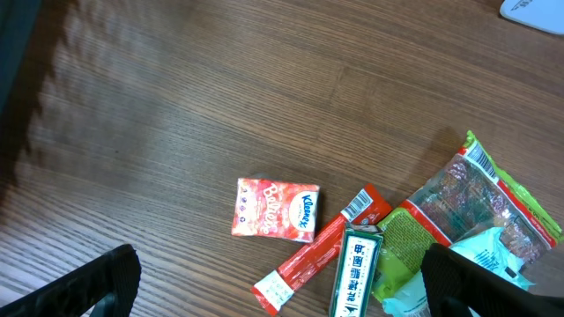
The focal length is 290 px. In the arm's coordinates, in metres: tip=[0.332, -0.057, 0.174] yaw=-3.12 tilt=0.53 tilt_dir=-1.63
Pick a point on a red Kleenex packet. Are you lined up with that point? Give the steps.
Red Kleenex packet: at (275, 209)
Where the gripper would land: (272, 210)
Gap right in the picture ≈ 0.003 m
Gap up in the picture ≈ 0.001 m
Picture right, in the arm's axes = (cos(yaw), sin(yaw)) = (cos(-3.12), sin(-3.12)) = (-1.000, -0.022)
Picture up, in the arm's axes = (-sin(yaw), cos(yaw)) = (0.022, -1.000)
Move = gap right × picture right + gap up × picture up = 0.003 × (-1.000, -0.022) + 0.001 × (0.022, -1.000) = (-0.003, -0.001) m
Goal = tip + move = (0.332, -0.057) + (-0.003, -0.001) = (0.329, -0.058) m
Length of the move = √((-0.003)² + (-0.001)²) = 0.003 m
Lined up (within 0.02 m)? 0.003 < 0.02, so yes
